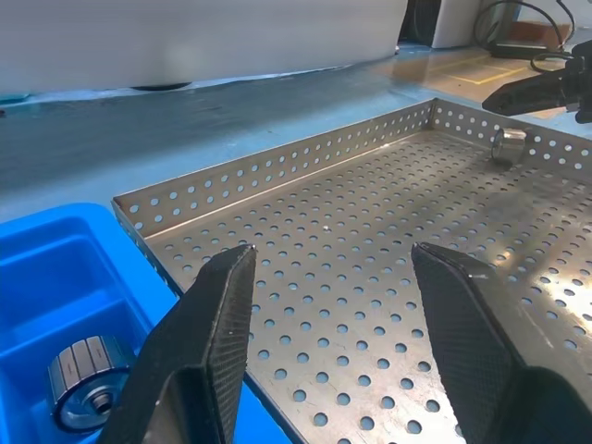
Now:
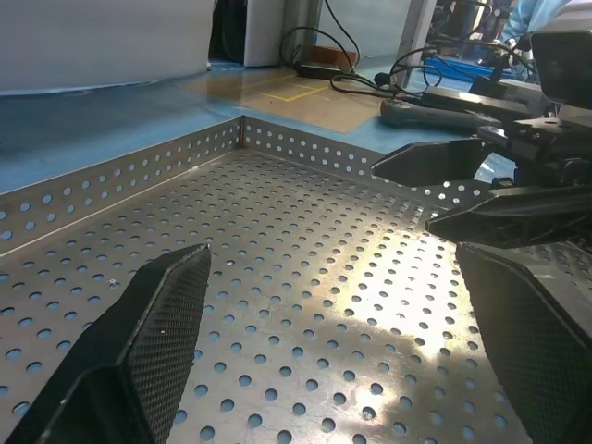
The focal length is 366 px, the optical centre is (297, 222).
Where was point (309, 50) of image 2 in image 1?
[508, 27]
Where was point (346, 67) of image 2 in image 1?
[554, 43]
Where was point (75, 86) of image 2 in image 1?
[284, 72]
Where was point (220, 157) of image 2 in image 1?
[408, 137]
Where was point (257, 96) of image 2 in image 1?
[445, 79]
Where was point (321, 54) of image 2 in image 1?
[523, 30]
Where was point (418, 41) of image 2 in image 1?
out of view
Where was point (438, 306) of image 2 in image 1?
out of view
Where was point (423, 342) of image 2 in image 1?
out of view
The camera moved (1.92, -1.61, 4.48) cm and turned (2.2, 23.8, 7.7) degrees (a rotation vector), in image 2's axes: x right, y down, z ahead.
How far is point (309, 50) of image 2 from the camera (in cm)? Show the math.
Same point in image 1: (508, 27)
Lens distortion: small
With the camera's turn undone = (508, 27) rotated by (-2.2, -23.8, -7.7) degrees = (313, 53)
Parallax in x = 313 − 309 = 4 px, too small to triangulate
Depth ≈ 104.6 cm
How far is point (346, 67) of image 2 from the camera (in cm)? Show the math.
Same point in image 1: (554, 43)
Lens distortion: small
With the camera's turn undone = (554, 43) rotated by (-2.2, -23.8, -7.7) degrees = (348, 68)
Parallax in x = 348 − 346 = 2 px, too small to triangulate
Depth ≈ 101.6 cm
